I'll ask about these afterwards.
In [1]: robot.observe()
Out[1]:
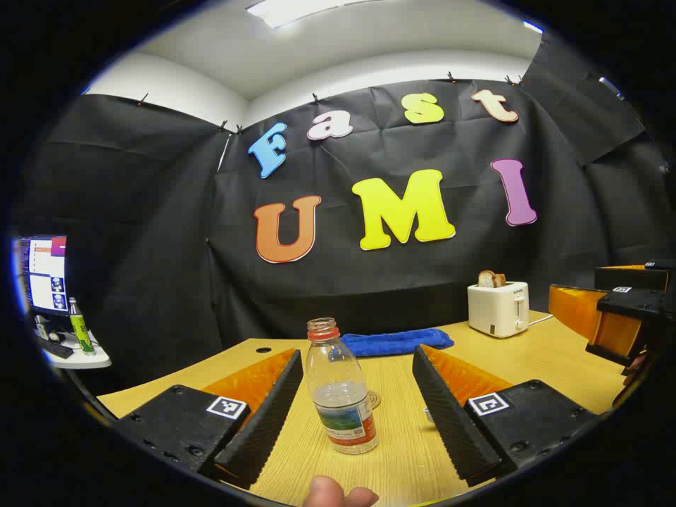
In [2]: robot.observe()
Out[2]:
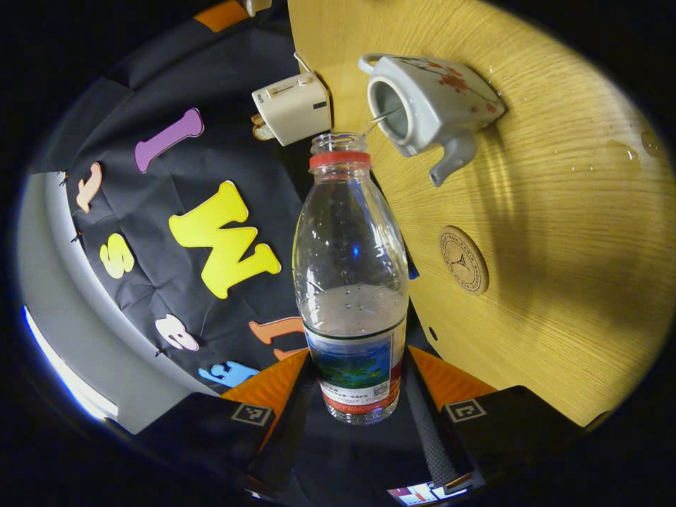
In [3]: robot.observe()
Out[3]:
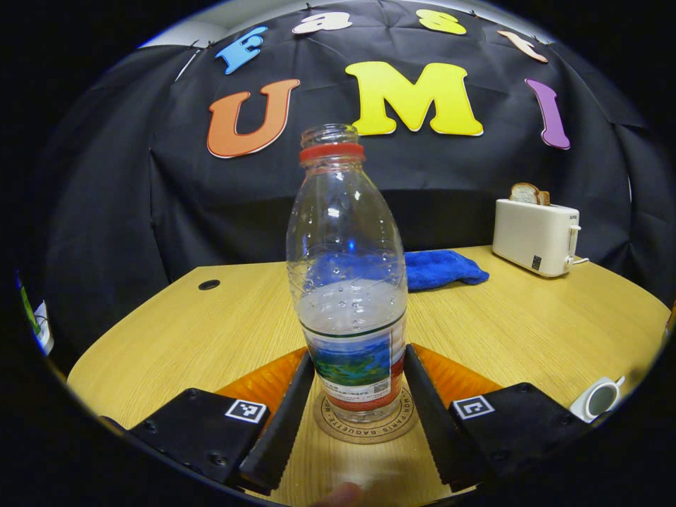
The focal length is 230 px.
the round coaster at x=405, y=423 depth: 110 millimeters
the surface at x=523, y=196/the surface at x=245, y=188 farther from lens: the surface at x=245, y=188
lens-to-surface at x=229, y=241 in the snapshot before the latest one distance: 613 millimeters
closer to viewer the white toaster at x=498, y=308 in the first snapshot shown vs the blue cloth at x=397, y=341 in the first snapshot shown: the white toaster
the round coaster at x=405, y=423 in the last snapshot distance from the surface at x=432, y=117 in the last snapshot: 603 millimeters
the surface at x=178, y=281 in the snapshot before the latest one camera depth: 670 millimeters
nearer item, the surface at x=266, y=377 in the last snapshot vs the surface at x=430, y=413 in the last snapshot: the surface at x=430, y=413 in the last snapshot
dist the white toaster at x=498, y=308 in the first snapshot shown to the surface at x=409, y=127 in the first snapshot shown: 831 millimeters
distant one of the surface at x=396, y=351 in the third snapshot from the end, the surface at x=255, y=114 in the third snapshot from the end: the surface at x=255, y=114 in the third snapshot from the end
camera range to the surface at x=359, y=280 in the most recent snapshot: 90 millimeters
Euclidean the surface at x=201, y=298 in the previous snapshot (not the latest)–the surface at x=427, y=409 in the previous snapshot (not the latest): 834 millimeters
